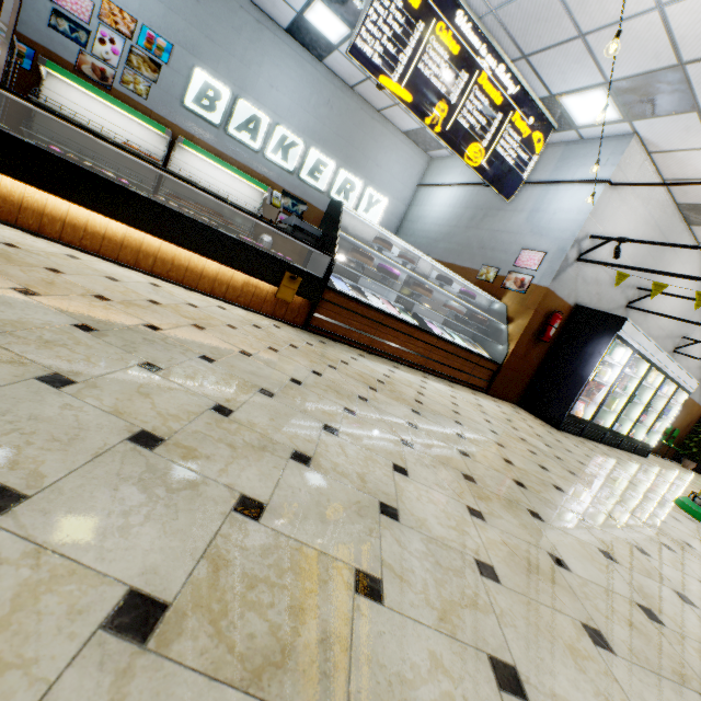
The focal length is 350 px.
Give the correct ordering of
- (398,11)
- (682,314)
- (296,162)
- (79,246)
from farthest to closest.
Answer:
(682,314) → (296,162) → (398,11) → (79,246)

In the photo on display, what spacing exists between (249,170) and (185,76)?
199 cm

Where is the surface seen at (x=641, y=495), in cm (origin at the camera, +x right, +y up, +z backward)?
(354, -176, -426)

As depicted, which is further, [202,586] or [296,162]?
[296,162]

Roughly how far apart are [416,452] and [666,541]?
2.48m

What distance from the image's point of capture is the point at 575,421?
6707 mm

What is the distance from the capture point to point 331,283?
4730 mm

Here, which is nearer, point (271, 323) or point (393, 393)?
point (393, 393)

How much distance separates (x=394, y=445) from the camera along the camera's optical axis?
2.22 metres

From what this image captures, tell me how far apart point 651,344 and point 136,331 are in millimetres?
8610

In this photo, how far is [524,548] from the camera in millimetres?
1722

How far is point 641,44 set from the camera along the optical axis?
440 centimetres

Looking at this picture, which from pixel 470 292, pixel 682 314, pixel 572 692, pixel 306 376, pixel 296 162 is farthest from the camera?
pixel 682 314

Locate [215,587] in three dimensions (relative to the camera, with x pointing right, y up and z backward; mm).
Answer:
(-328, -574, -849)

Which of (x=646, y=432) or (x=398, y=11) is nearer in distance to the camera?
(x=398, y=11)

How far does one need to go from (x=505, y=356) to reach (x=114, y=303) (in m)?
6.13

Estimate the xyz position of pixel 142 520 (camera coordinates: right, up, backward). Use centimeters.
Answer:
(-55, -45, -93)

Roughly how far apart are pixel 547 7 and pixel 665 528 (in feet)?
20.4

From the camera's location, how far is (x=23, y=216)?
294 centimetres

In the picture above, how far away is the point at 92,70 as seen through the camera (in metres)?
6.49

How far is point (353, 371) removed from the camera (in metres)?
3.57

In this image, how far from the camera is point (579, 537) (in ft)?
7.12

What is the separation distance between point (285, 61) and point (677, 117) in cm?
739
